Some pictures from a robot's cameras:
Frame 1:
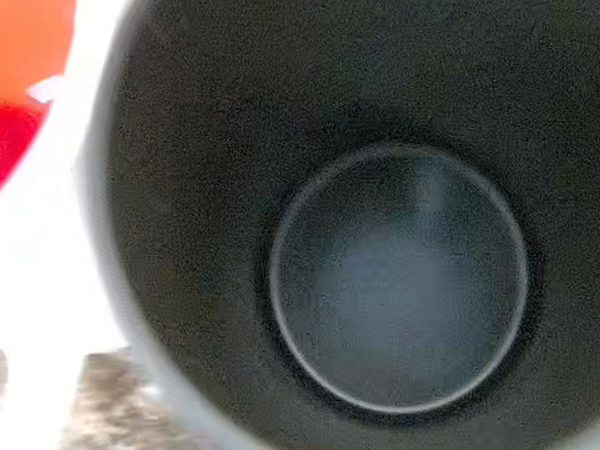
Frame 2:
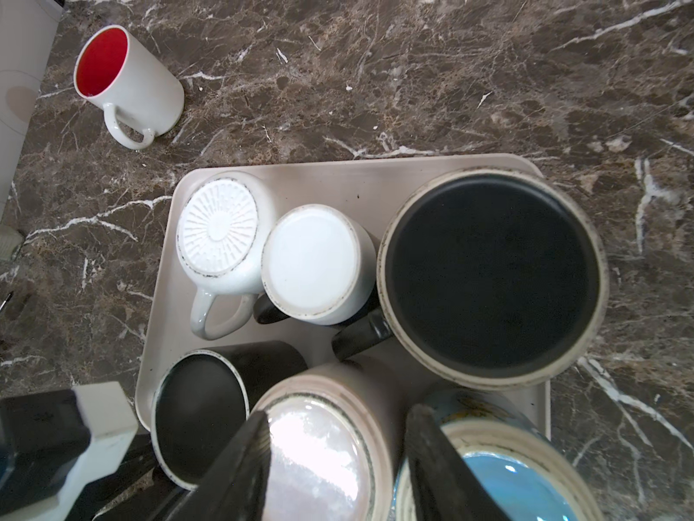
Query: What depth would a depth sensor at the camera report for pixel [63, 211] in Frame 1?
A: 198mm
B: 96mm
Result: B
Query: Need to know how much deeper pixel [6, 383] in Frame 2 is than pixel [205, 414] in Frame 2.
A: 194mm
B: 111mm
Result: A
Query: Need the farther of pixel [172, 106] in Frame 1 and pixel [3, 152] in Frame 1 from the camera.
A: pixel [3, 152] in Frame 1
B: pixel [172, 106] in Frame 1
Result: A
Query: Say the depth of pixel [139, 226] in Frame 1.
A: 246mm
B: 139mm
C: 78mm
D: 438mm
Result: C
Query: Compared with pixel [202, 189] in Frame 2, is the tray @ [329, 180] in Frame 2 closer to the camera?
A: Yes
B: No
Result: B
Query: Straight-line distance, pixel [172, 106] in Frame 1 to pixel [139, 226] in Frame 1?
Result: 20mm
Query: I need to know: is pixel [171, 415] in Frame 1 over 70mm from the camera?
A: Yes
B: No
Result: A
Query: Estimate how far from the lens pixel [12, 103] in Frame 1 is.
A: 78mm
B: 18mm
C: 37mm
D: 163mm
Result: D
